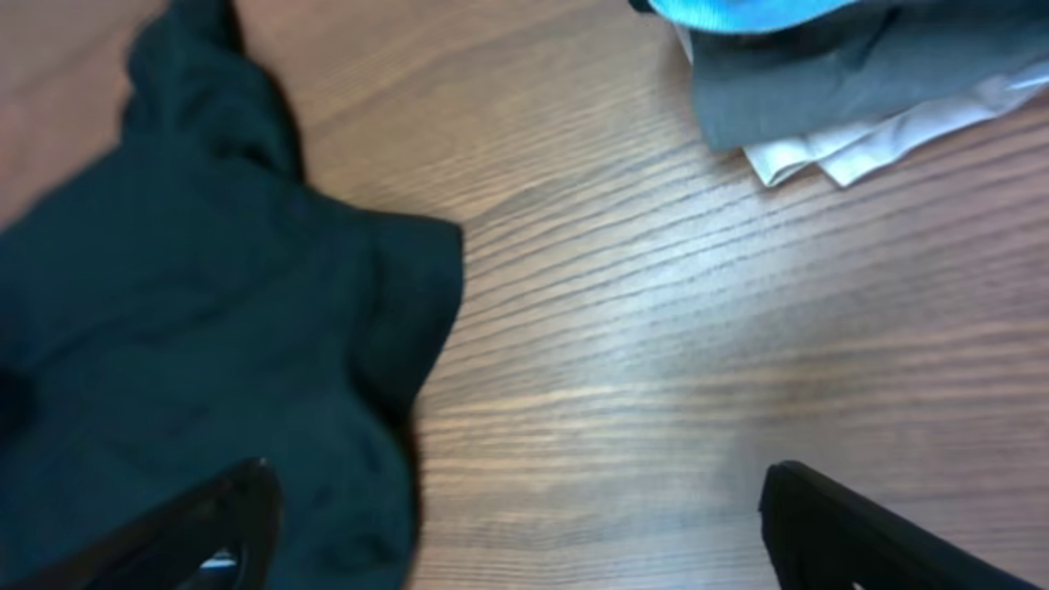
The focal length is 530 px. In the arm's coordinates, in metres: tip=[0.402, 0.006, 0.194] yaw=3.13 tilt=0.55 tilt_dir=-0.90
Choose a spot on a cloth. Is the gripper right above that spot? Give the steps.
Cloth: pixel (227, 308)
Where the gripper would land: (659, 356)
Error right in the picture: about -0.326 m
Error up in the picture: about 0.018 m
Picture right, in the arm's axes = (cos(yaw), sin(yaw)) = (cos(3.13), sin(3.13)) = (-1.000, 0.012)
Picture up, in the arm's axes = (-sin(yaw), cos(yaw)) = (-0.012, -1.000)
Move = error right * picture right + error up * picture up = -0.326 * (-1.000, 0.012) + 0.018 * (-0.012, -1.000) = (0.326, -0.022) m
Goal = tip + move = (0.402, 0.006) + (0.326, -0.022) = (0.728, -0.016) m
Length of the move = sqrt(0.326^2 + (-0.022)^2) = 0.327 m
Lined up (within 0.02 m)? 0.327 >= 0.02, so no
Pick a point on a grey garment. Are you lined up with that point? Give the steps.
Grey garment: pixel (872, 59)
Where the gripper would land: (659, 356)
Error right in the picture: about 0.083 m
Error up in the picture: about 0.118 m
Picture right, in the arm's axes = (cos(yaw), sin(yaw)) = (cos(3.13), sin(3.13)) = (-1.000, 0.012)
Picture up, in the arm's axes = (-sin(yaw), cos(yaw)) = (-0.012, -1.000)
Move = error right * picture right + error up * picture up = 0.083 * (-1.000, 0.012) + 0.118 * (-0.012, -1.000) = (-0.084, -0.117) m
Goal = tip + move = (0.402, 0.006) + (-0.084, -0.117) = (0.318, -0.111) m
Length of the move = sqrt((-0.084)^2 + (-0.117)^2) = 0.144 m
Lined up (within 0.02 m)? 0.144 >= 0.02, so no
